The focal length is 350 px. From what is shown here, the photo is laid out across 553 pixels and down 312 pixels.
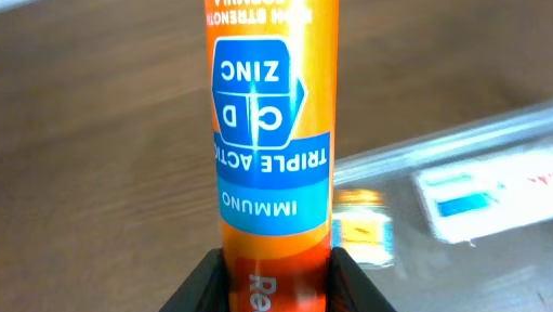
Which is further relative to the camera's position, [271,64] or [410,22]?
[410,22]

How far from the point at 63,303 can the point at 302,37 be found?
31.9 centimetres

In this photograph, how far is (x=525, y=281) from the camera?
25.8 cm

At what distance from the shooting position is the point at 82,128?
0.32m

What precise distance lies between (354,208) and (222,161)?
185 millimetres

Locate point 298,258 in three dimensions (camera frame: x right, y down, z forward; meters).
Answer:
(0.005, 0.023, 0.079)

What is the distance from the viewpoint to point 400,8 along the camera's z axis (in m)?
0.31

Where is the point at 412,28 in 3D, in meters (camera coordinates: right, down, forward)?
(0.122, -0.114, 0.306)

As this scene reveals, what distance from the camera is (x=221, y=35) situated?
0.229 feet

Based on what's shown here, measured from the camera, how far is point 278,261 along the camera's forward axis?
7.9cm

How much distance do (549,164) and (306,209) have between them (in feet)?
0.83

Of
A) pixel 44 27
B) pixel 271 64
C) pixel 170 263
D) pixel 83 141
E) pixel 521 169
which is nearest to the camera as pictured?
pixel 271 64

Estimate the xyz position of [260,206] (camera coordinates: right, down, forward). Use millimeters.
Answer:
(-3, 11, 76)

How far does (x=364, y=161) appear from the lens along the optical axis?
11.30 inches

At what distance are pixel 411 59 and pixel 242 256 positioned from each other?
0.901 feet

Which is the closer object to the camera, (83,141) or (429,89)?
(429,89)

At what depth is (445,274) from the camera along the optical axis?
0.868ft

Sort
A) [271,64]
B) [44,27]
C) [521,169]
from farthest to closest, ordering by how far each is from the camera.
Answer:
[44,27]
[521,169]
[271,64]

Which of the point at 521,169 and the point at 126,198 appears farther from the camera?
the point at 126,198

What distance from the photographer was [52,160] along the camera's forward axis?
0.32 m

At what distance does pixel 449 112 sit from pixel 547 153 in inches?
2.90

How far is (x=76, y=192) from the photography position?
1.015 feet

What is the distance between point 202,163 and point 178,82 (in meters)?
0.08
